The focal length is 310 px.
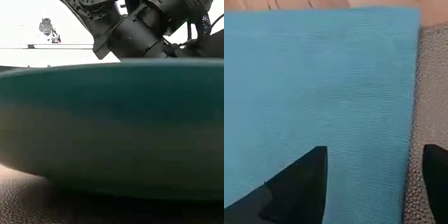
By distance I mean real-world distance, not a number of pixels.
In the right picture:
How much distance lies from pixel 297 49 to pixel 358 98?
0.040 metres

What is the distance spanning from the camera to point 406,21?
0.454ft

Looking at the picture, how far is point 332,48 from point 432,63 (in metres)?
0.045

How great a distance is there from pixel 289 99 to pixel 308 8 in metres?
0.050

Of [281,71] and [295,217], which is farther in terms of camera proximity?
[281,71]

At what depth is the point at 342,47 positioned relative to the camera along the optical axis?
0.141 m

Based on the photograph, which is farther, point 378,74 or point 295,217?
point 378,74

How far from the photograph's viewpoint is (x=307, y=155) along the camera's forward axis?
0.311 feet

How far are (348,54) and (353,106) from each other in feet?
0.084

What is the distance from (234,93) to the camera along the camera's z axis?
146 mm

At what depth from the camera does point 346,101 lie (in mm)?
132

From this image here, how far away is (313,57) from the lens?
14.3 centimetres

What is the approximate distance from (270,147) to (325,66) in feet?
0.142

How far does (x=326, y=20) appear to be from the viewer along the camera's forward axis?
0.149m

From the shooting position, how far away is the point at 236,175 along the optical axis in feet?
0.432

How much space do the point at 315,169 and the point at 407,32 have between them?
82 mm

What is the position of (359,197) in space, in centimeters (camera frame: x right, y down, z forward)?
(0.9, 3.2, 11.6)

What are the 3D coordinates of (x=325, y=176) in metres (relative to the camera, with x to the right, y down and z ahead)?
(-0.003, 0.019, 0.094)

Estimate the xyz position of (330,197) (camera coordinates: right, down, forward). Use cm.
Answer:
(-0.2, 3.3, 11.9)

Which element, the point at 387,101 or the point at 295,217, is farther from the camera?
the point at 387,101

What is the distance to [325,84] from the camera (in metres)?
0.137
